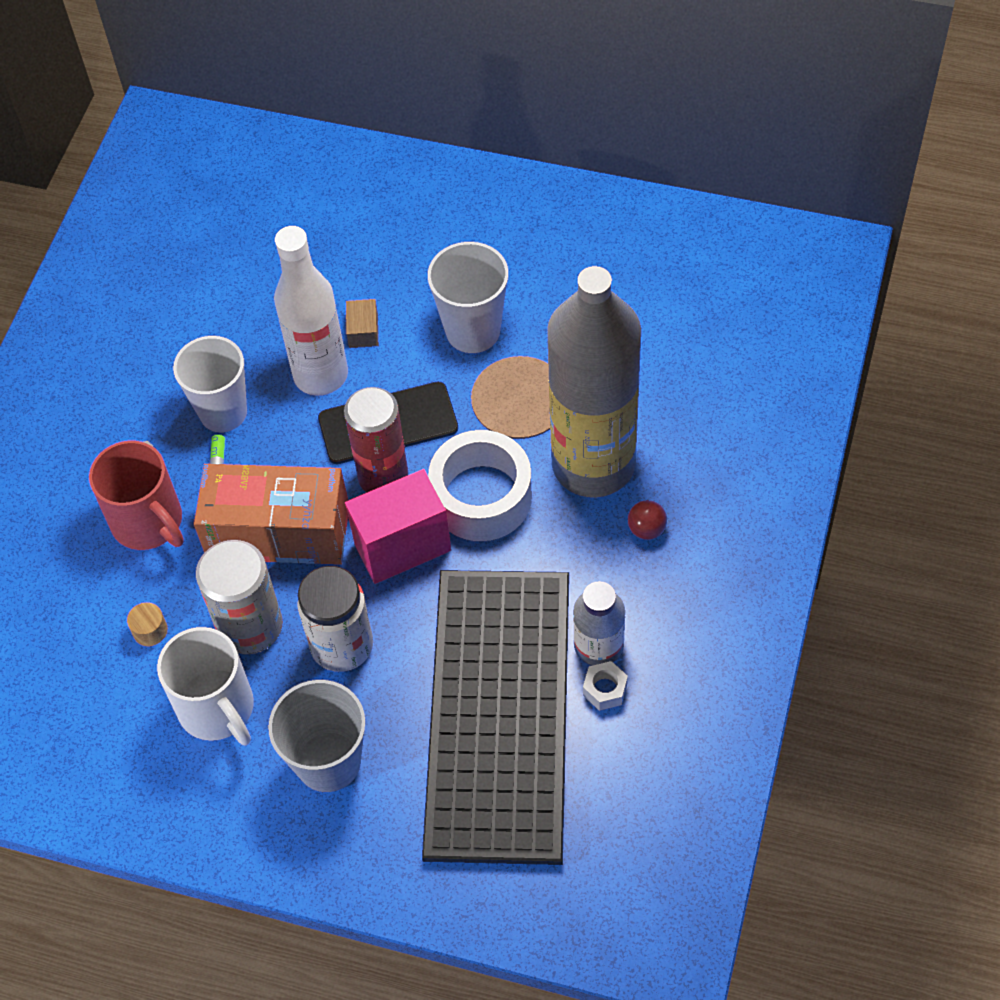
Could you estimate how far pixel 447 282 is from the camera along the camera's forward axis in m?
1.97

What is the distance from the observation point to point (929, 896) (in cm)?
256.0

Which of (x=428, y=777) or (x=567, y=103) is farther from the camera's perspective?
(x=567, y=103)

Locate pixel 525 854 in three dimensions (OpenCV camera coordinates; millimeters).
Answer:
(23, 326, 1692)

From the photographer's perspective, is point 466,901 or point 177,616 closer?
point 466,901

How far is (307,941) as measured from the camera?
8.411 ft

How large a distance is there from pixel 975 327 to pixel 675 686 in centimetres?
147.2

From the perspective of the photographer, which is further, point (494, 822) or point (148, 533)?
point (148, 533)

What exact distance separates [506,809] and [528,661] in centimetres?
15.3

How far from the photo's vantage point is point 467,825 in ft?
5.59

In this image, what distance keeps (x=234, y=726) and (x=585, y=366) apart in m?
0.47

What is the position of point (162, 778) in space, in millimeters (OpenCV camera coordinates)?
(-323, 266, 1759)

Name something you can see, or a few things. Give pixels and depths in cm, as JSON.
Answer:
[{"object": "can", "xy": [240, 595], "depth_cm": 171.9}]

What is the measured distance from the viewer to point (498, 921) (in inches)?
65.96

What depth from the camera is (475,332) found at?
1.95 meters

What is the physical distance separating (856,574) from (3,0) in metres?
1.64

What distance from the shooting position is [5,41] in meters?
3.00

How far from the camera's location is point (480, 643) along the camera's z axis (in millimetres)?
1802
